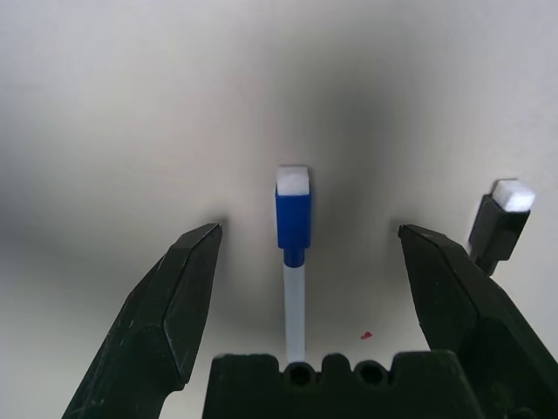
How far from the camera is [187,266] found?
0.096m

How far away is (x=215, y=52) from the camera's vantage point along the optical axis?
0.100m

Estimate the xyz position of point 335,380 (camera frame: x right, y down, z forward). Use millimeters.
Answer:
(11, 30, 60)

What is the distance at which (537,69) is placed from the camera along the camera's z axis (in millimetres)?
102

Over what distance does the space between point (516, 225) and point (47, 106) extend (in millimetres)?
166

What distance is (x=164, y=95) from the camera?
0.348 ft

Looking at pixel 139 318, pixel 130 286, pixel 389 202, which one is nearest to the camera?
pixel 139 318

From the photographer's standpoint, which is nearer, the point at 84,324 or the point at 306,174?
the point at 306,174

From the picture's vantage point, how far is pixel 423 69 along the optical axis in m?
0.102

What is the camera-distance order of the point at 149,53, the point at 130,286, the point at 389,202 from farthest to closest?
the point at 130,286 → the point at 389,202 → the point at 149,53

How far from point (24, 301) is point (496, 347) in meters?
0.181

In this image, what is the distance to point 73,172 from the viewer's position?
0.120 m

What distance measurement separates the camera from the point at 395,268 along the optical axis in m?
0.143

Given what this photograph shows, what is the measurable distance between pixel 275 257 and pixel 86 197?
75mm

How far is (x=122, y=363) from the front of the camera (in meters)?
0.068

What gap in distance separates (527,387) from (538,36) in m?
0.093

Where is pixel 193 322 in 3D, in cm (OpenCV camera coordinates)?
(-2.3, 3.2, 9.6)

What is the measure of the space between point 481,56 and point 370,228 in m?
0.066

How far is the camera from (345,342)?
0.554 feet

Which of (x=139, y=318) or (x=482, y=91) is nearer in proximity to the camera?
(x=139, y=318)

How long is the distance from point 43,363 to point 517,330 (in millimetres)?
211

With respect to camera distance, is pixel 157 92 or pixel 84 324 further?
pixel 84 324

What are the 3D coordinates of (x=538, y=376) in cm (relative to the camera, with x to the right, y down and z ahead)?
(5.0, 3.2, 6.5)
